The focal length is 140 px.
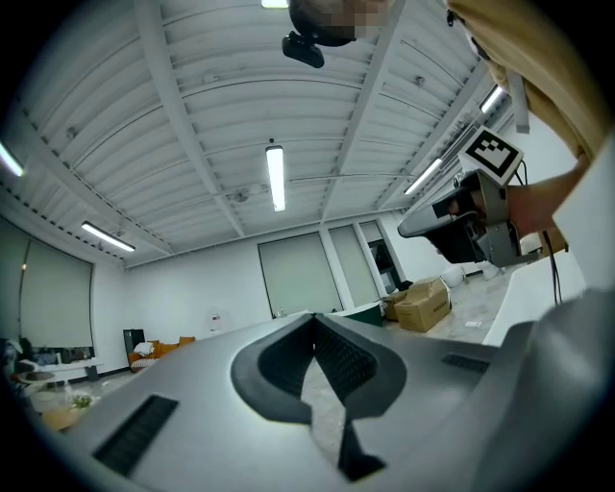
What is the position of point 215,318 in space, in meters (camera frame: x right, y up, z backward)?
(-1.847, -1.449, -2.344)

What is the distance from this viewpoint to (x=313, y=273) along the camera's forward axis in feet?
10.877

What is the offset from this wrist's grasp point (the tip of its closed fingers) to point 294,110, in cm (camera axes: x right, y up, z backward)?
(-18.7, 149.7, -112.3)

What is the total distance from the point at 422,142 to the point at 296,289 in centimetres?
390.9

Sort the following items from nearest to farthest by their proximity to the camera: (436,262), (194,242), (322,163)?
1. (322,163)
2. (194,242)
3. (436,262)

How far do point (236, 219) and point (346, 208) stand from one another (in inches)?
100.45

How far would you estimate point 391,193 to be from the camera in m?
3.150

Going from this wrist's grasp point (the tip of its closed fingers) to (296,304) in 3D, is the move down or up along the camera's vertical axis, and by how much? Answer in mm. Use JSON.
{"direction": "down", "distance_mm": 1250}

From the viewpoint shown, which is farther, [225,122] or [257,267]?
[257,267]

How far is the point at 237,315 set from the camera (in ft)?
8.699

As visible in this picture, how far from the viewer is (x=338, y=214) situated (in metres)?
3.577

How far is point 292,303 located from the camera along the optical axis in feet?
9.823

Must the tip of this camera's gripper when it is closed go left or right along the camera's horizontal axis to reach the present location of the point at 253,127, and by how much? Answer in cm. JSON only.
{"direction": "left", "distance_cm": 64.5}

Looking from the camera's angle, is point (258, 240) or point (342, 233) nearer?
point (258, 240)

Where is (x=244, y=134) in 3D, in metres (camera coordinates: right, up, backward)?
(-0.748, 1.238, -1.323)

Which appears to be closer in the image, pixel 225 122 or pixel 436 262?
pixel 225 122

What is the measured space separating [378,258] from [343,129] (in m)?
3.244

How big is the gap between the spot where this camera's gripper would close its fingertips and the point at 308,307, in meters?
3.200

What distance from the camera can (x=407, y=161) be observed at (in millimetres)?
2415

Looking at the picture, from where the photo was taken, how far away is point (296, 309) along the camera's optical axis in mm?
2953

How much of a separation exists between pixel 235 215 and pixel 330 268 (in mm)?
2344

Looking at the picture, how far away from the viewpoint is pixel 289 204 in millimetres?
2801

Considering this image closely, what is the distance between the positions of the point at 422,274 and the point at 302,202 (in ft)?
12.480

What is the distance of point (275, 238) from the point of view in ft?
11.245

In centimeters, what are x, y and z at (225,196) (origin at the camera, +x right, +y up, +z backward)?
(-135.3, 75.0, -204.4)

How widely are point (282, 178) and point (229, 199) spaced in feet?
3.570

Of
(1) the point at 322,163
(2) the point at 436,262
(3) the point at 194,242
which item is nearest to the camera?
(1) the point at 322,163
